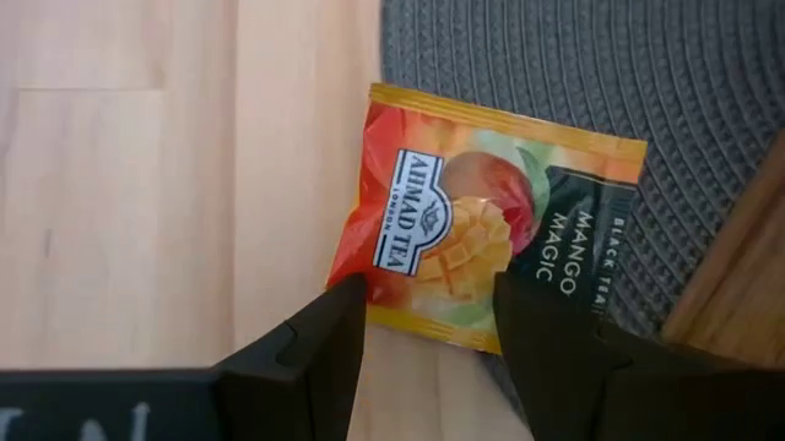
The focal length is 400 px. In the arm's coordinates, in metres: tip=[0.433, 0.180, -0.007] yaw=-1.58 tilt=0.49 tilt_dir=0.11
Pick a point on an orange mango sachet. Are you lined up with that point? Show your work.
Orange mango sachet: pixel (485, 233)
Where the gripper would land: (432, 293)
Gap right in the picture ≈ 0.014 m
Gap up in the picture ≈ 0.015 m
Picture right, in the arm's axes = (cos(yaw), sin(yaw)) = (cos(-1.58), sin(-1.58)) = (-0.009, -1.000)
Picture up, in the arm's axes = (-sin(yaw), cos(yaw)) = (1.000, -0.009)
Move = gap right · picture right + gap up · picture up = 0.014 · (-0.009, -1.000) + 0.015 · (1.000, -0.009) = (0.015, -0.014) m
Goal = tip + move = (0.433, 0.180) + (0.015, -0.014) = (0.448, 0.166) m
Length of the move = √(0.015² + (-0.014)²) = 0.021 m
Lined up (within 0.02 m)? 0.021 ≥ 0.02, so no
